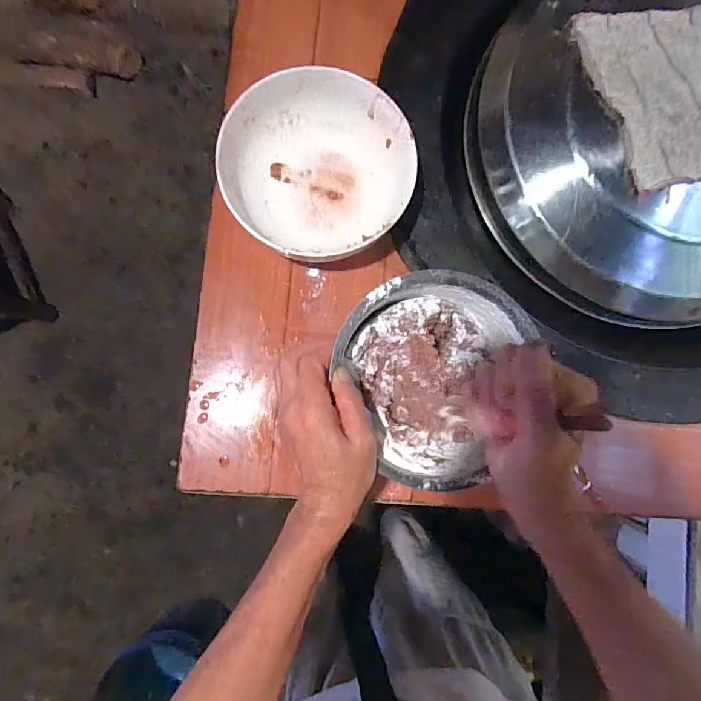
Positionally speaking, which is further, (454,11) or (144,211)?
(144,211)

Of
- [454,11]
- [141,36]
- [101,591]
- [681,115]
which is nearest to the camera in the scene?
[681,115]

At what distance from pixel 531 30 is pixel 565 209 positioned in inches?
7.73

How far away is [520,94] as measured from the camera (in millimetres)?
476

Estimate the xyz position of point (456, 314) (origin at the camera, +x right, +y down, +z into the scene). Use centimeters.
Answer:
(10.3, -3.5, 43.4)

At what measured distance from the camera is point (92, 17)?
131.1 cm

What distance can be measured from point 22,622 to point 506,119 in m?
1.526

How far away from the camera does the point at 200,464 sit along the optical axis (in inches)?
18.10

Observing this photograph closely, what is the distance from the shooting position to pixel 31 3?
4.411 feet

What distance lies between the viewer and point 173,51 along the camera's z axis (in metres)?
1.381

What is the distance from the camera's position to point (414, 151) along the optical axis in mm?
427

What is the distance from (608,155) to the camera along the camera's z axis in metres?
0.457

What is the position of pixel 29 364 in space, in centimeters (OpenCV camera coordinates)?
(-85.3, 3.6, 118.0)

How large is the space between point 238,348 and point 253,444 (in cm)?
10.2

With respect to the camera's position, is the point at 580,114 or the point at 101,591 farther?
the point at 101,591

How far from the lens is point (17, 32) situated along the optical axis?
137.3cm

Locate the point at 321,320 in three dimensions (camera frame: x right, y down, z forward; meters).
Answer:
(-0.032, -0.032, 0.480)

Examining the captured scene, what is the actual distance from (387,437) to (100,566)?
1.167m

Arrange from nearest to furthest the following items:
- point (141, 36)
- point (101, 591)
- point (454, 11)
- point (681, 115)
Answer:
point (681, 115) → point (454, 11) → point (101, 591) → point (141, 36)

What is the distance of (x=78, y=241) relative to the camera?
1239mm

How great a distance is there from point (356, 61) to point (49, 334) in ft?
3.641

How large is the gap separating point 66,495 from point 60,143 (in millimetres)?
979

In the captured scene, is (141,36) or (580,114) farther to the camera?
(141,36)
